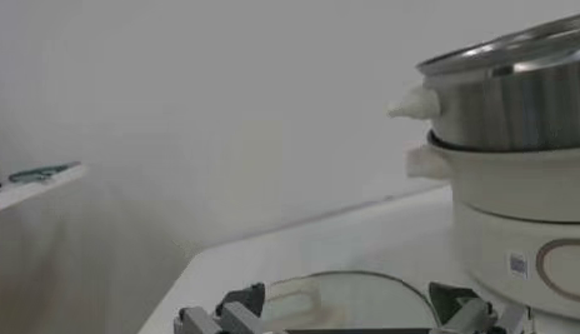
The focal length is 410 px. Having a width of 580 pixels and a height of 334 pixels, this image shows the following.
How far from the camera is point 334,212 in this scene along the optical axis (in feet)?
2.38

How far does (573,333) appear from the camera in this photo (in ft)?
0.94

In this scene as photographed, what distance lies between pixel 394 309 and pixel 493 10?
0.49 metres

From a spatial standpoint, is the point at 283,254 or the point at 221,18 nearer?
the point at 283,254

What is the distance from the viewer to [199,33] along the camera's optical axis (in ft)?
2.26

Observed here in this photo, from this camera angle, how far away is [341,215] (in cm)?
70.9

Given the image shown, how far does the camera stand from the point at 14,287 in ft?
2.73

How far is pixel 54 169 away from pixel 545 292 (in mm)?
610

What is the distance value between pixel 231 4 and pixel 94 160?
0.36 metres

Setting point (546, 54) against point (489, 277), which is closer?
point (546, 54)

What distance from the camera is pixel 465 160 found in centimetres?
33.2

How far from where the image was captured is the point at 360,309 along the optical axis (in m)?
0.41

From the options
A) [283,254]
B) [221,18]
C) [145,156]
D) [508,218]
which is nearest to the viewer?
[508,218]

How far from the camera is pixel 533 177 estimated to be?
0.28m

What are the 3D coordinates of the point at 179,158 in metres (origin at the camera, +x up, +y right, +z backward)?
(0.014, -0.190, -0.737)

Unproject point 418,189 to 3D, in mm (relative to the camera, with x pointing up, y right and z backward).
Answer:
(-39, 222, -698)

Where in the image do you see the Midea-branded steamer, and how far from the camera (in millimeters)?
[573,184], 265 millimeters

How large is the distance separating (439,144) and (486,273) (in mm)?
124
